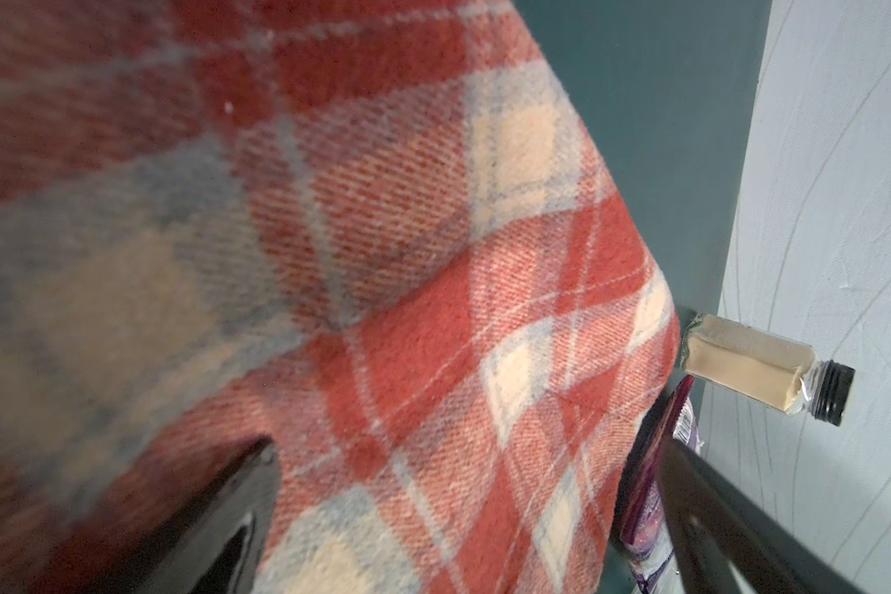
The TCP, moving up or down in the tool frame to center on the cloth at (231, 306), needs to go 39 millimetres up.
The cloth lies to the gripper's left.
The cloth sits 86 millimetres from the camera.
